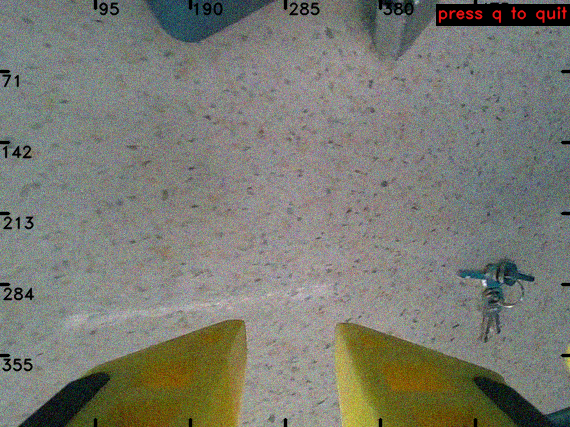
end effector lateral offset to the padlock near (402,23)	right 1.7 inches
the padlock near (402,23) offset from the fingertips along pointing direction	3.3 inches
